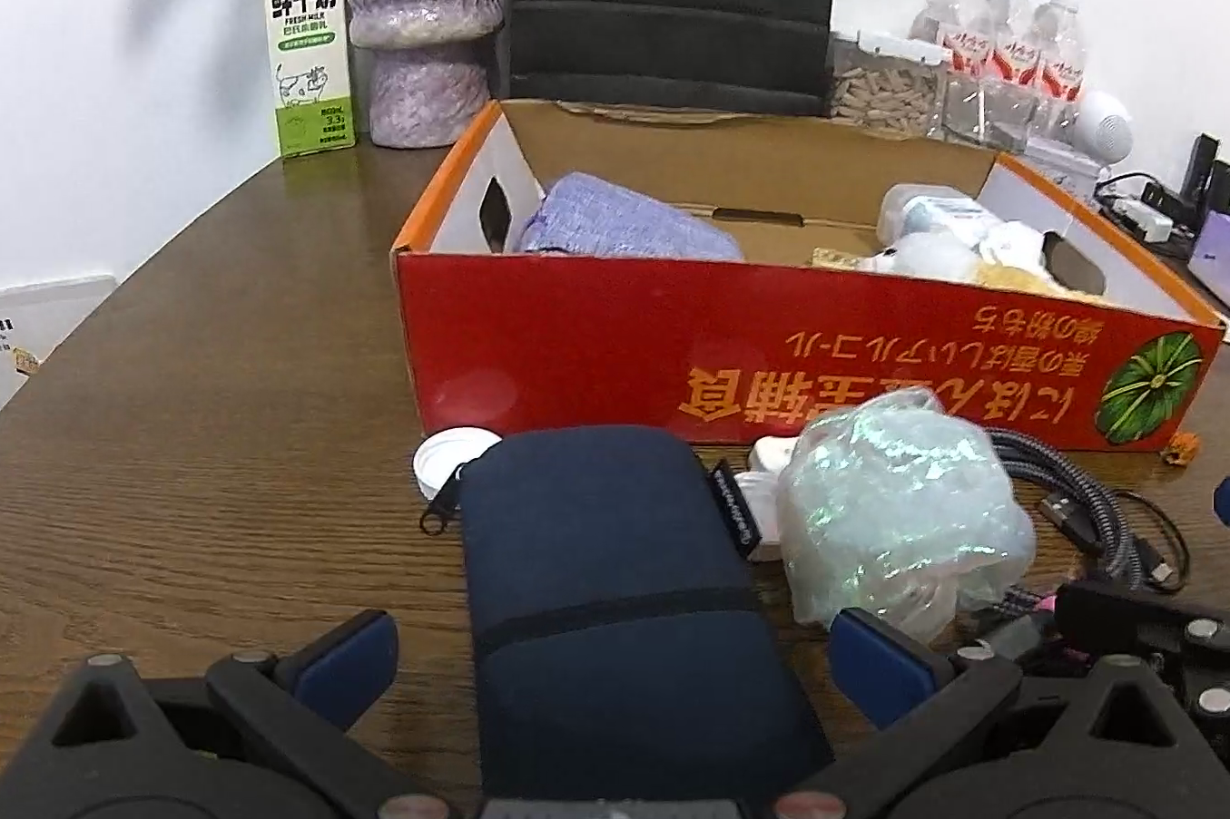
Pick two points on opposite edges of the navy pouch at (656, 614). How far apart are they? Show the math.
Actual size ≈ 6.5 cm
Edge pixels: (472, 629), (759, 606)
Size in the image = sqrt((759 - 472)^2 + (629 - 606)^2) = 288 px
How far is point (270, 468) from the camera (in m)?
0.216
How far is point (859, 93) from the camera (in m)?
0.485
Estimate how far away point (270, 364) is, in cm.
26.5
